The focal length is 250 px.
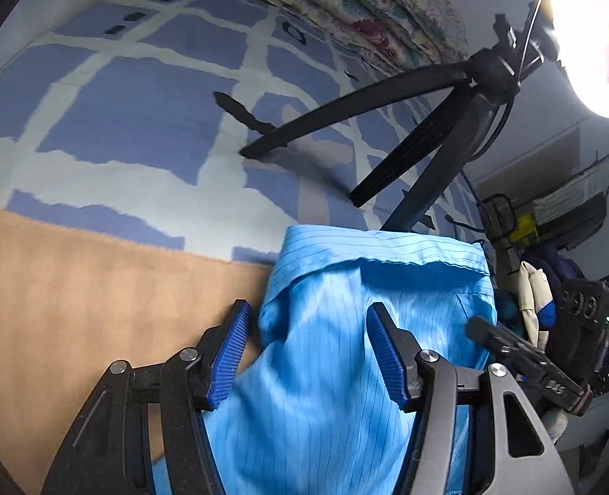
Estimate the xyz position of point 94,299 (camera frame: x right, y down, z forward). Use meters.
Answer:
(-0.098, 0.024, 0.085)

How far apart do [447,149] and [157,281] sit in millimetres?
175

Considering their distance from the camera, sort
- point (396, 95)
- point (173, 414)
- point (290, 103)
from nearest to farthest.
point (173, 414), point (396, 95), point (290, 103)

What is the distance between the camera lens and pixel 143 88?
0.143 m

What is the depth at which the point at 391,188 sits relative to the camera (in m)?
0.308

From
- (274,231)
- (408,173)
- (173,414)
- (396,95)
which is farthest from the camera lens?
(408,173)

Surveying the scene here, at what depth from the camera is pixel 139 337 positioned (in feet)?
0.306

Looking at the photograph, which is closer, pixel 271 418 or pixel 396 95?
pixel 271 418

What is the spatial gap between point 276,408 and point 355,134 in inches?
12.44

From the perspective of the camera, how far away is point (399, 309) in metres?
0.147

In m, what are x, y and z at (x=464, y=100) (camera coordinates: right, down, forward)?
(0.110, -0.100, 0.124)

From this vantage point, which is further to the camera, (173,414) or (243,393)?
(243,393)

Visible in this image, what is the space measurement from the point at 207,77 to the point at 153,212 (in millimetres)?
155

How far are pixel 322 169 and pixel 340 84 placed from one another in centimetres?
23.4

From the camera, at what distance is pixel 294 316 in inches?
4.11

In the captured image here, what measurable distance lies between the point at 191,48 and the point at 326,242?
0.260 metres

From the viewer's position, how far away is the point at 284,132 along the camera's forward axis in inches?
6.82

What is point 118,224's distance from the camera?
114 mm

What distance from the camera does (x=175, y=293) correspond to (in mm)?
112

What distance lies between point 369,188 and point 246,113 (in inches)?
5.37

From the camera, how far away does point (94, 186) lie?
10.7 cm

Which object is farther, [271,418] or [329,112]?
[329,112]

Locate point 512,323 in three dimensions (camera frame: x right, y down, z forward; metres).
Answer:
(0.334, 0.123, 0.287)
